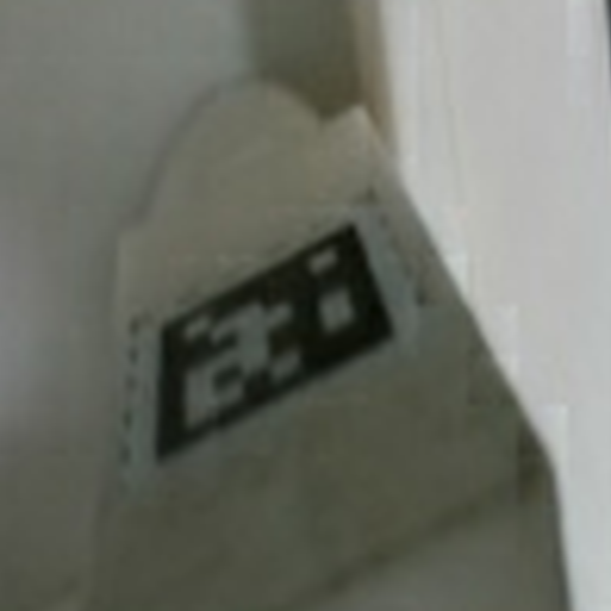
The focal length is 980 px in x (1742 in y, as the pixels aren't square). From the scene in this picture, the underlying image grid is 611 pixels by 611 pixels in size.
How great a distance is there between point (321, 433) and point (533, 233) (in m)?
0.06

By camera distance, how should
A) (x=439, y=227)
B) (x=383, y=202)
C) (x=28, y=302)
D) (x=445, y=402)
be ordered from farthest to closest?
(x=28, y=302), (x=439, y=227), (x=383, y=202), (x=445, y=402)

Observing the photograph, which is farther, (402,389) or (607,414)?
(607,414)

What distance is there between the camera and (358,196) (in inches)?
4.25

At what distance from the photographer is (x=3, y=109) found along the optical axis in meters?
0.14

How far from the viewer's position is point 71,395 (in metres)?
0.15

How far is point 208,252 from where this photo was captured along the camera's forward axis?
114mm

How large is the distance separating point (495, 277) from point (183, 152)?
0.04 metres

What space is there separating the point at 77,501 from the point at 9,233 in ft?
0.08

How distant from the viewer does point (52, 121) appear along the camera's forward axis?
143 millimetres

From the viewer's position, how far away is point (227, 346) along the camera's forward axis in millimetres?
94

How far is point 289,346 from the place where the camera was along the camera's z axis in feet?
0.29

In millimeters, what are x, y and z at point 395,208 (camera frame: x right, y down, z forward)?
(9, -6, 101)

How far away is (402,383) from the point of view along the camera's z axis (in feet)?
0.25

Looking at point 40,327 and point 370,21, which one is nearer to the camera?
point 370,21

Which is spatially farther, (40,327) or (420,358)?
(40,327)

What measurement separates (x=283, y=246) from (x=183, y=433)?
2.5cm

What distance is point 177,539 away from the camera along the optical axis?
2.86 inches

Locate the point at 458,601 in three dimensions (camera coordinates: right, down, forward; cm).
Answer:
(1.0, 1.1, 6.3)

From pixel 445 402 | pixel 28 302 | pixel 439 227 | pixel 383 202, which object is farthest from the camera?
pixel 28 302

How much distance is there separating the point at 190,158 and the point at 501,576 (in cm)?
8.5

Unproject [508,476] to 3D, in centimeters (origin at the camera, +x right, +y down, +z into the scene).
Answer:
(1.3, 0.6, 6.3)
